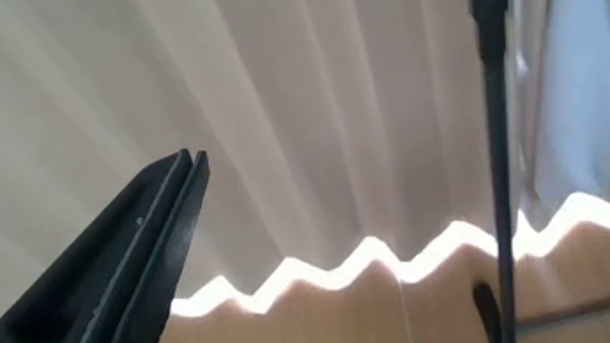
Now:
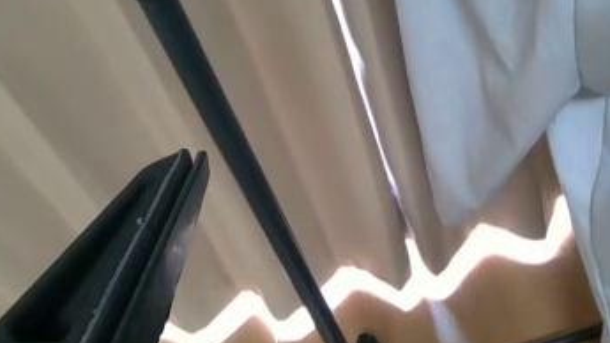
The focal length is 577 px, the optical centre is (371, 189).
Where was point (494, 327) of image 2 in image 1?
[588, 283]
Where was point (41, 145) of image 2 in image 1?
[278, 127]
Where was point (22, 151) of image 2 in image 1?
[263, 131]
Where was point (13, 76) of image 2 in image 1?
[276, 76]
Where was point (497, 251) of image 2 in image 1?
[590, 219]
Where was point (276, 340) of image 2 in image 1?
[399, 280]
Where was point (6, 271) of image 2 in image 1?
[214, 221]
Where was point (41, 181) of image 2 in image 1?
[269, 154]
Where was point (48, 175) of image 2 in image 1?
[276, 150]
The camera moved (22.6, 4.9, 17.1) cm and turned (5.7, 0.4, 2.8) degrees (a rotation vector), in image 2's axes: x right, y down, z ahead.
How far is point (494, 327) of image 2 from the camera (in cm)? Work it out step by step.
Same point in image 1: (588, 283)
Lens distortion: small
Without the rotation = (588, 283) rotated by (-5.7, -0.4, -2.8) degrees = (594, 332)
Parallax in x = 594 - 494 = 100 px
Pixels from centre = 594 - 371 = 223 px
Depth = (focal length * move right - pixels from centre * move ahead) / parallax = (577 * 22.6 - 223 * 17.1) / 100 = (13040.2 - 3813.3) / 100 = 9226.9 / 100 = 92.3 cm
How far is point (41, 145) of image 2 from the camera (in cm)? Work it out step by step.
Same point in image 1: (278, 127)
Lens distortion: small
Without the rotation = (278, 127) rotated by (-5.7, -0.4, -2.8) degrees = (273, 189)
Parallax in x = 273 - 41 = 232 px
Pixels from centre = 273 - 371 = -98 px
Depth = (focal length * move right - pixels from centre * move ahead) / parallax = (577 * 22.6 - (-98) * 17.1) / 232 = (13040.2 - (-1675.8)) / 232 = 14716 / 232 = 63.4 cm
